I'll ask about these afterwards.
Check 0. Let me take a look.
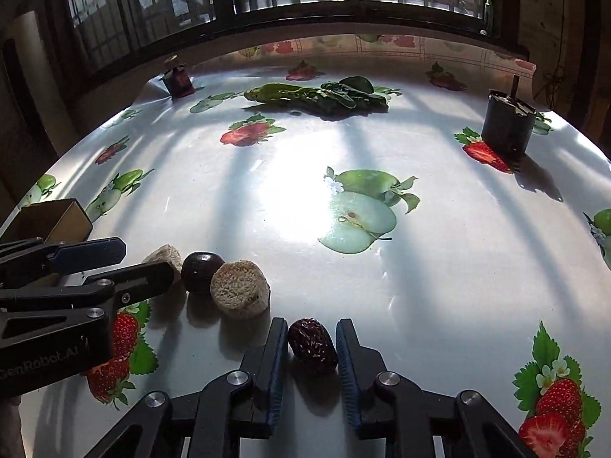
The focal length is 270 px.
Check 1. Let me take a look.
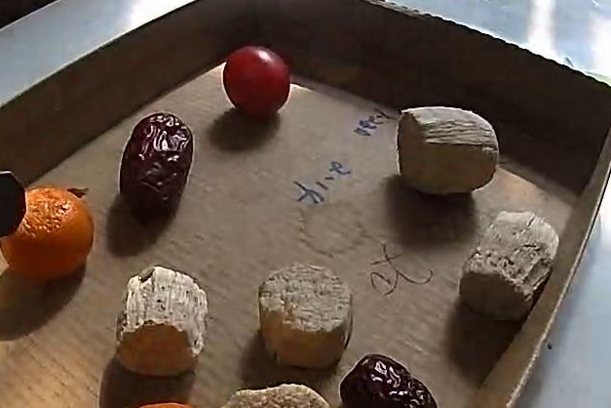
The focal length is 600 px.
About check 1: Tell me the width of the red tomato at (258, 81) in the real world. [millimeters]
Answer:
32 millimeters
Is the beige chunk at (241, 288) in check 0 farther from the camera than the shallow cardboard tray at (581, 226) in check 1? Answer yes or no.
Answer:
No
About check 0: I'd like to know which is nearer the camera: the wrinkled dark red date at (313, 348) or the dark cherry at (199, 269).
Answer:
The wrinkled dark red date
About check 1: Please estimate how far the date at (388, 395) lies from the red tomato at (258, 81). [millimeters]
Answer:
150 millimeters
